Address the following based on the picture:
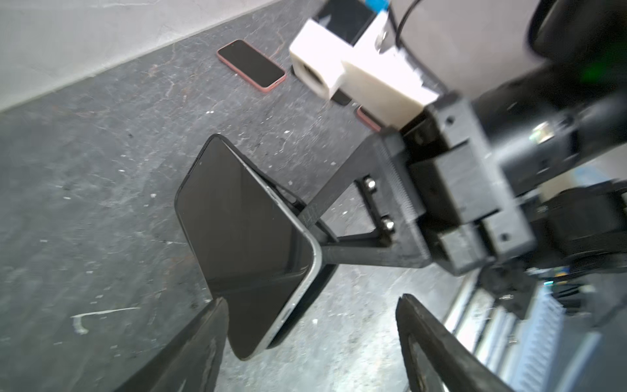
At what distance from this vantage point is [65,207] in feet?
1.020

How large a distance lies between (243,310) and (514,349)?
372 mm

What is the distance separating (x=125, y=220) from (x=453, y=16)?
29.47 inches

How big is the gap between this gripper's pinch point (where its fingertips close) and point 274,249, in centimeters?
4.5

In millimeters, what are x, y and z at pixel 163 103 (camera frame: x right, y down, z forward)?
(-279, -148, 410)

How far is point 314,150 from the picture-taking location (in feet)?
1.321

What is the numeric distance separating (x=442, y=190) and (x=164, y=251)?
34.0 cm

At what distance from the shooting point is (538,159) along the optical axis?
0.358ft

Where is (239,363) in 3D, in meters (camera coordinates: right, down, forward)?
(-0.085, 0.192, 0.256)

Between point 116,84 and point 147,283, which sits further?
point 116,84

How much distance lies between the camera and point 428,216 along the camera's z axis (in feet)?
0.351

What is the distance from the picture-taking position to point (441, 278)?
1.069ft

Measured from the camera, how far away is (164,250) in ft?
0.986

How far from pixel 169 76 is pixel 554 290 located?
75.3 cm

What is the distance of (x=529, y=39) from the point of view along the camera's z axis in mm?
100

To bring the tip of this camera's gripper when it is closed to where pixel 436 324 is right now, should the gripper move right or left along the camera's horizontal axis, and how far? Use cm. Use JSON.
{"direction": "right", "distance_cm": 4.2}

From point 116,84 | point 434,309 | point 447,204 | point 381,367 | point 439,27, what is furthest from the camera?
point 439,27

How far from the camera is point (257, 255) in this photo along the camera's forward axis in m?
0.136

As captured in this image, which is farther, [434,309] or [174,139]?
[174,139]

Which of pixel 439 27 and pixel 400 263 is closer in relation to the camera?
pixel 400 263

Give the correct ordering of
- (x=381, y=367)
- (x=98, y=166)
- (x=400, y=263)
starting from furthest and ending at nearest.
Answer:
(x=98, y=166) > (x=381, y=367) > (x=400, y=263)

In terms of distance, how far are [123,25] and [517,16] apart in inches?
30.81

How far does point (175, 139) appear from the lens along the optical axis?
0.379 m

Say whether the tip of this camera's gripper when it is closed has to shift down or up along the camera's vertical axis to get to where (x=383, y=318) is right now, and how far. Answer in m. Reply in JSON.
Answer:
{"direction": "down", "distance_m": 0.113}

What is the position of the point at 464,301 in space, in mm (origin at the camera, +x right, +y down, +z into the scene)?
(218, 154, 316)

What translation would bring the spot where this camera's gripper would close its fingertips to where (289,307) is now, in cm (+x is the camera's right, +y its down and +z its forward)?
(-1.3, 1.1, 2.6)

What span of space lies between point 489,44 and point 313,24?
22.62 inches
